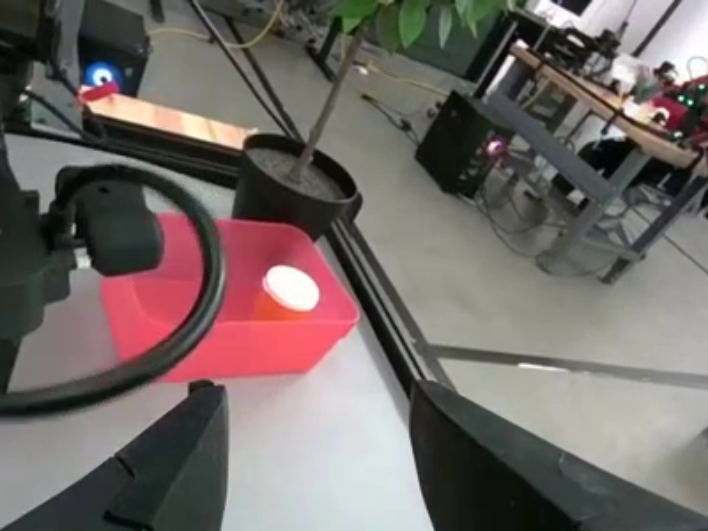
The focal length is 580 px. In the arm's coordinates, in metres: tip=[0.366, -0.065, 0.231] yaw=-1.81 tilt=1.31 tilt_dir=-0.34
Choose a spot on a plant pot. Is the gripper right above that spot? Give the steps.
Plant pot: at (307, 206)
Where the gripper would land: below the picture
Error right in the picture ≈ 0.065 m
Error up in the picture ≈ 0.385 m
Picture right, in the arm's axes = (cos(yaw), sin(yaw)) = (cos(-1.81), sin(-1.81)) = (-0.237, -0.972)
Picture up, in the arm's axes = (-sin(yaw), cos(yaw)) = (0.972, -0.237)
Move = error right · picture right + error up · picture up = 0.065 · (-0.237, -0.972) + 0.385 · (0.972, -0.237) = (0.359, -0.154) m
New position = tip + move = (0.366, -0.065) + (0.359, -0.154) = (0.725, -0.219) m
Length of the move = √(0.359² + (-0.154)²) = 0.391 m
Lined up (within 0.02 m)? 0.391 ≥ 0.02, so no
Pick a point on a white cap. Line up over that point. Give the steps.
White cap: at (291, 289)
Where the gripper would land: below the picture
Error right in the picture ≈ 0.060 m
Error up in the picture ≈ 0.289 m
Picture right, in the arm's axes = (cos(yaw), sin(yaw)) = (cos(-1.81), sin(-1.81)) = (-0.237, -0.972)
Picture up, in the arm's axes = (-sin(yaw), cos(yaw)) = (0.972, -0.237)
Move = error right · picture right + error up · picture up = 0.060 · (-0.237, -0.972) + 0.289 · (0.972, -0.237) = (0.267, -0.127) m
New position = tip + move = (0.366, -0.065) + (0.267, -0.127) = (0.633, -0.192) m
Length of the move = √(0.267² + (-0.127)²) = 0.296 m
Lined up to begin with (within 0.02 m)? 0.296 ≥ 0.02, so no
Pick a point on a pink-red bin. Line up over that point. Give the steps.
Pink-red bin: at (248, 347)
Where the gripper would land: below the picture
Error right in the picture ≈ 0.038 m
Error up in the picture ≈ 0.241 m
Picture right, in the arm's axes = (cos(yaw), sin(yaw)) = (cos(-1.81), sin(-1.81)) = (-0.237, -0.972)
Picture up, in the arm's axes = (-sin(yaw), cos(yaw)) = (0.972, -0.237)
Move = error right · picture right + error up · picture up = 0.038 · (-0.237, -0.972) + 0.241 · (0.972, -0.237) = (0.225, -0.094) m
New position = tip + move = (0.366, -0.065) + (0.225, -0.094) = (0.591, -0.159) m
Length of the move = √(0.225² + (-0.094)²) = 0.244 m
Lined up to begin with (within 0.02 m)? 0.244 ≥ 0.02, so no
